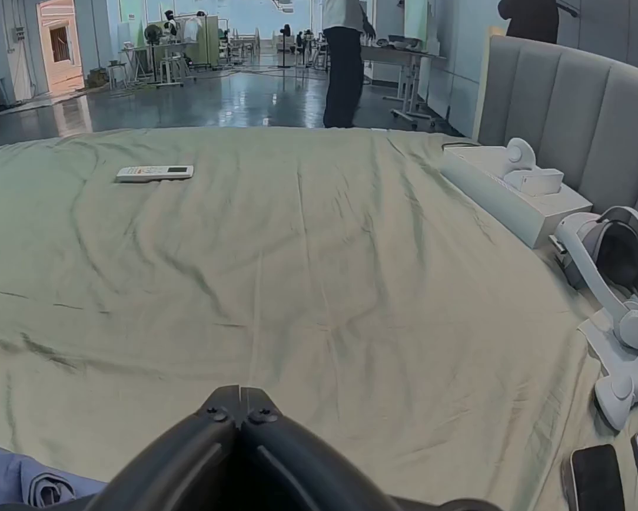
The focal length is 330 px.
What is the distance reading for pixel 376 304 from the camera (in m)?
0.376

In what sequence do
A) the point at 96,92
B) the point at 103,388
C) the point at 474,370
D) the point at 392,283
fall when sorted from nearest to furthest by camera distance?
the point at 103,388 → the point at 474,370 → the point at 392,283 → the point at 96,92

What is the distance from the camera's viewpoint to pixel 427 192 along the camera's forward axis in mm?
626

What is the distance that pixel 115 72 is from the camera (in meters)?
4.968

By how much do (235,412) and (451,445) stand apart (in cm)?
24.4

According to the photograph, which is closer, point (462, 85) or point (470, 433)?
point (470, 433)

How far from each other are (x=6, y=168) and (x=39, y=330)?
75.5cm

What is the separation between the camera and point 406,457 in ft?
0.780

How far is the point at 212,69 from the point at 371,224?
6621 millimetres

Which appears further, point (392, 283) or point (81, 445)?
point (392, 283)

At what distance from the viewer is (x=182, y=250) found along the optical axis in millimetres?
412

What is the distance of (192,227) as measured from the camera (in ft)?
1.514

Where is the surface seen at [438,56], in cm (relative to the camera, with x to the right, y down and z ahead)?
(132.4, -195.7, 295.4)

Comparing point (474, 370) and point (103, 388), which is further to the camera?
point (474, 370)

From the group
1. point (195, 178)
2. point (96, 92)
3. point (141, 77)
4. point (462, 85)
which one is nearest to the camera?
point (195, 178)

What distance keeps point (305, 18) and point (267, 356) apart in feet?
23.305

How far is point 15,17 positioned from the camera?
367.9 centimetres

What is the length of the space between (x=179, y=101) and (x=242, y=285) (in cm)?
433.7

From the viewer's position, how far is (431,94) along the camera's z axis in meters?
3.803

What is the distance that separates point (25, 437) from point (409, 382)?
13.57 inches

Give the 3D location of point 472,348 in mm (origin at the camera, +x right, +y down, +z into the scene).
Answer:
(169, 97, 336)

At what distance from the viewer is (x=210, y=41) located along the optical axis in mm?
5379

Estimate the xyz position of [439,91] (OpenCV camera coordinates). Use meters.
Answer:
(1.493, -1.861, 3.535)
